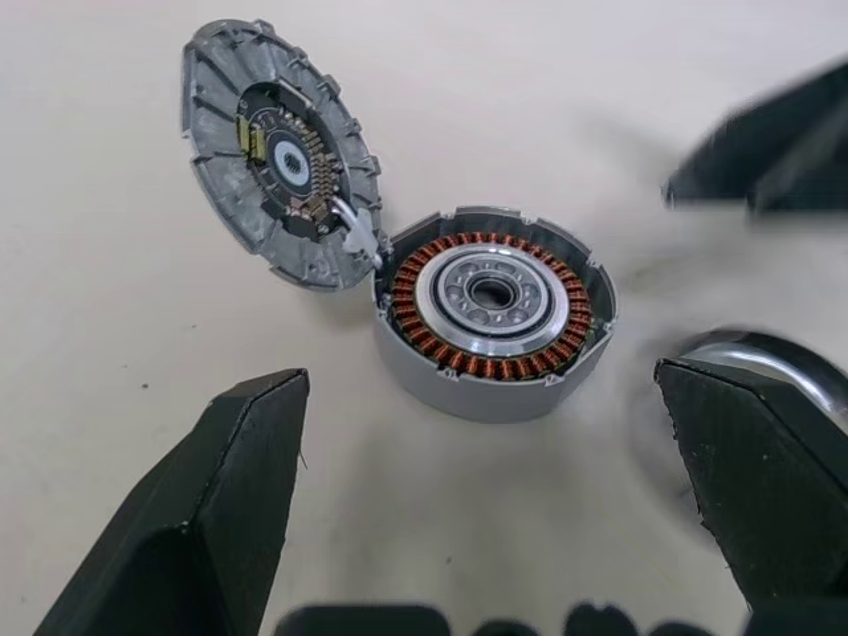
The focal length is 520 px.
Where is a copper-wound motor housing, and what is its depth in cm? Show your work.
Pixel: (469, 351)
Edges: (375, 273), (601, 355)
Size in pixels = √((601 − 375)² + (355 − 273)²) = 240 px
True size ≈ 8.7 cm
Distance from the camera = focal length × true size / size in pixels = 520 × 8.7 / 240 = 18.9 cm
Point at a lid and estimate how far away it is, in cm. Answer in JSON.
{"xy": [286, 171], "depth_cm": 16.9}
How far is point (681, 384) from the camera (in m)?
0.09
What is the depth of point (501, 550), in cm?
15.7
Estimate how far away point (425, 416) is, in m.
0.18
